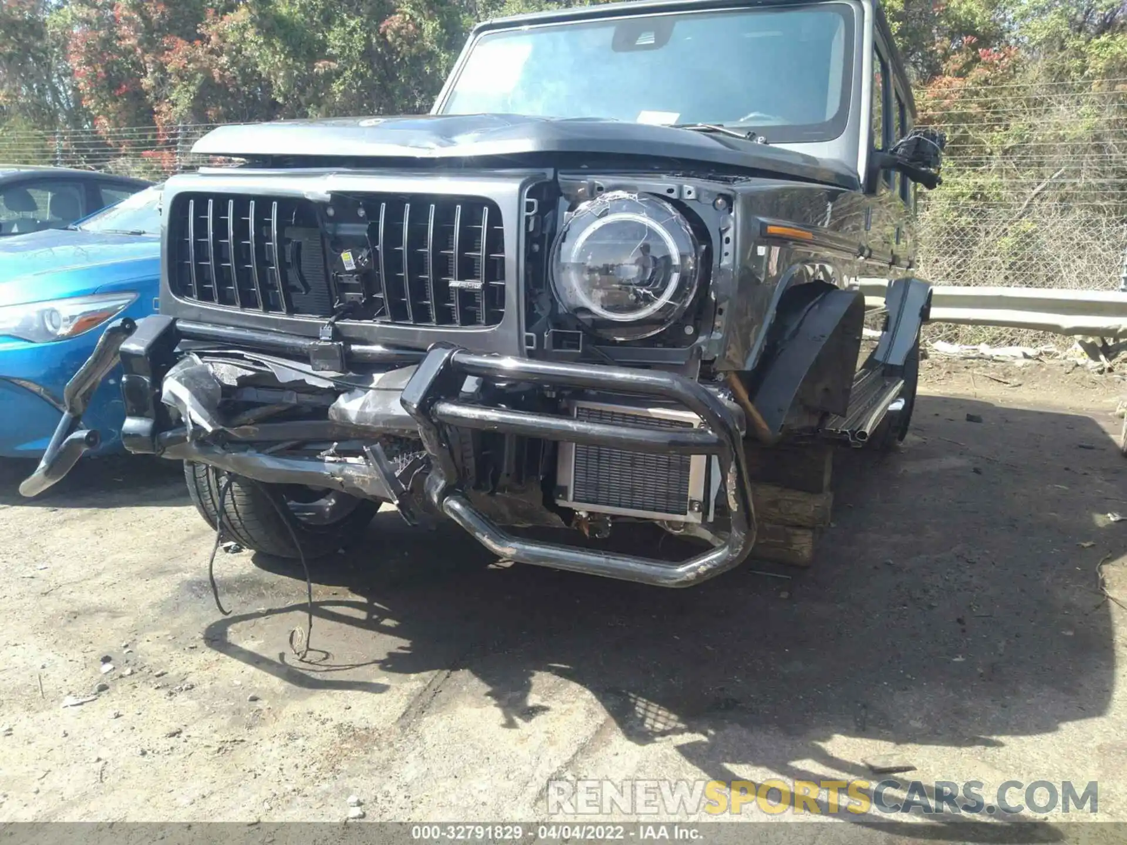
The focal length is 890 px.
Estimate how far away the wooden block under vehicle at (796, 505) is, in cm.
311.1
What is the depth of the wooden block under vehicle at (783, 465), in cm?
312.3
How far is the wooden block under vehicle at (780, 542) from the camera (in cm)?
322.1
